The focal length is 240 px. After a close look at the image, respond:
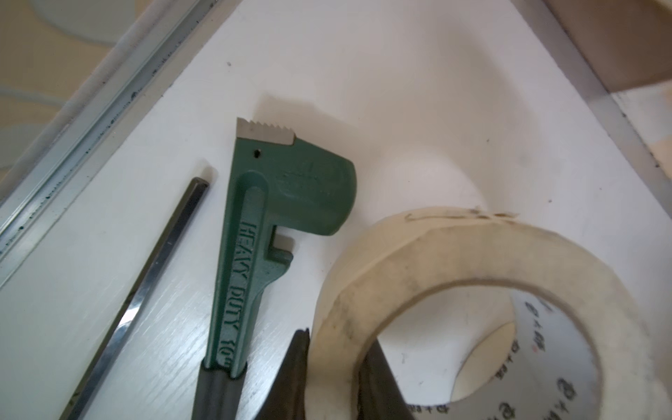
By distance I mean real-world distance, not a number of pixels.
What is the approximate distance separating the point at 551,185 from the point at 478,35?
0.316 feet

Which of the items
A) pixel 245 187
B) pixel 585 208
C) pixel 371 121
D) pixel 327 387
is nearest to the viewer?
pixel 327 387

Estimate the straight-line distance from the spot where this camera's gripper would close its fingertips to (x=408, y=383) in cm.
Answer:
8.8

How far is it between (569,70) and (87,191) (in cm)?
27.8

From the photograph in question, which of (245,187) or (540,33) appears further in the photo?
(540,33)

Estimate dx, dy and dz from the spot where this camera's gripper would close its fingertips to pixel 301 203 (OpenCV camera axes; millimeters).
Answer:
(-16, -52, 14)

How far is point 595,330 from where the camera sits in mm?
71

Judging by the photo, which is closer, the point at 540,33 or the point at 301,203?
the point at 301,203

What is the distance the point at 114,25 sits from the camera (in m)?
0.139

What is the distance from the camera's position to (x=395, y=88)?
0.130 m

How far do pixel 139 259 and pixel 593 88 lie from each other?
0.926ft

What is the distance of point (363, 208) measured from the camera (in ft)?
0.440

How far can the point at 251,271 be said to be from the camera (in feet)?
0.373

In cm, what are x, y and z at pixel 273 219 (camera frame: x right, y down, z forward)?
(-2.8, 0.5, 10.9)

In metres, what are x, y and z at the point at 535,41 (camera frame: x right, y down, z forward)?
(0.119, -0.093, 0.139)

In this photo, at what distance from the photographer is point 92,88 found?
133 millimetres

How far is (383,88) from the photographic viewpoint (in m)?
0.129

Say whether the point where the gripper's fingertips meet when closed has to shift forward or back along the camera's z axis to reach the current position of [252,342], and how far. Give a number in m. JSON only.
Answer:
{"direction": "forward", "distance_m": 0.040}

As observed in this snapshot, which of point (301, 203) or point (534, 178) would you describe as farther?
point (534, 178)

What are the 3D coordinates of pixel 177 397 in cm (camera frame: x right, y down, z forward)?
(-8.9, 10.1, 13.3)

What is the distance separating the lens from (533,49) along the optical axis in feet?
0.455

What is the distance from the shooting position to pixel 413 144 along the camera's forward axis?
134 millimetres

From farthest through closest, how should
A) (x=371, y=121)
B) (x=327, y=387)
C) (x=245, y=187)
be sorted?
(x=371, y=121) > (x=245, y=187) > (x=327, y=387)

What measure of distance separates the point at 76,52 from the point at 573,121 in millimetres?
300

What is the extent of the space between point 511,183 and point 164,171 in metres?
0.198

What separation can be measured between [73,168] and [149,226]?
1.98 inches

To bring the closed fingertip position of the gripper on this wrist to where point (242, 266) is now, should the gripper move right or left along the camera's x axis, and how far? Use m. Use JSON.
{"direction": "left", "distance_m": 0.046}
